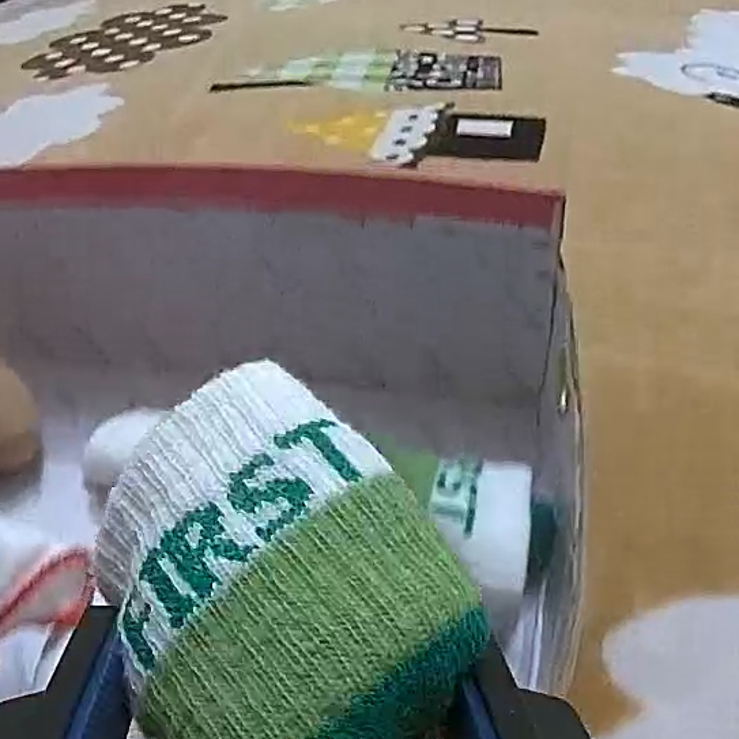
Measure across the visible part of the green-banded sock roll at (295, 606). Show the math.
Physical size: about 4.7 cm
Edges: (135, 719), (429, 514)
Size in the image = sqrt((429 - 135)^2 + (719 - 514)^2) = 358 px
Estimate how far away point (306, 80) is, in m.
0.64
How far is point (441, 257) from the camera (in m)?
0.24
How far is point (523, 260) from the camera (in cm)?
23.0
